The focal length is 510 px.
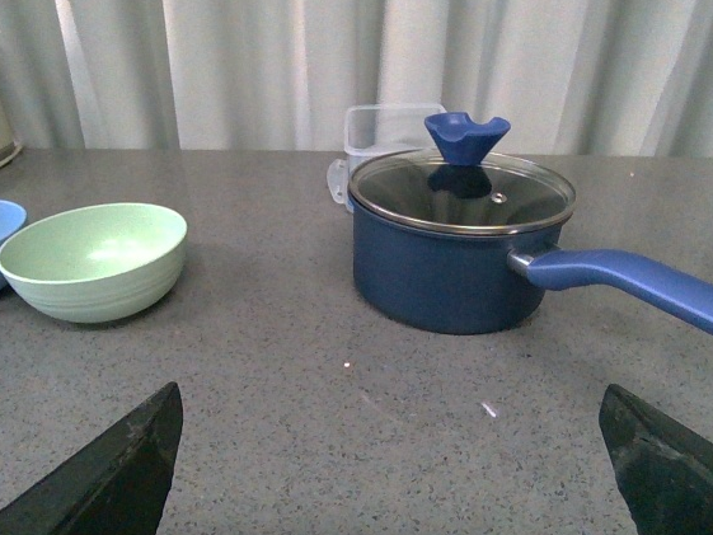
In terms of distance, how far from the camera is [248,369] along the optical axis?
34.1 centimetres

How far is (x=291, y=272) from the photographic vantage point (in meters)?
0.46

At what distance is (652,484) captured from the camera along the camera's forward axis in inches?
3.38

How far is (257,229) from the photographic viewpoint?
1.762 feet

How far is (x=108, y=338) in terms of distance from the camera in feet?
1.21

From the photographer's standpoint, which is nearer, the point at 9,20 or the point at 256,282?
the point at 256,282

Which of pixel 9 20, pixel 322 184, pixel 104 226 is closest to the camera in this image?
pixel 104 226

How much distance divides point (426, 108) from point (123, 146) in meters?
0.47

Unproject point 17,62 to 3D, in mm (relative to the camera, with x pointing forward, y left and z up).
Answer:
(737, 504, 304)

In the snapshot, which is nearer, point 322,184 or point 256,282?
point 256,282

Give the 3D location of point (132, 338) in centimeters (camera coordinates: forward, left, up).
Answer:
(36.8, 16.6, -5.3)

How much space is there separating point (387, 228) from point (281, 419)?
0.15 meters

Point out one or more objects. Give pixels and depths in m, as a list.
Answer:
- green bowl [93, 259]: 0.437 m

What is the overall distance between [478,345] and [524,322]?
5.1 cm

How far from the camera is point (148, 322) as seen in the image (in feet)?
1.27

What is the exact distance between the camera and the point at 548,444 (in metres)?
0.29

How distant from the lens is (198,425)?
0.29 m

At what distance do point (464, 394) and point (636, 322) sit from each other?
6.73 inches
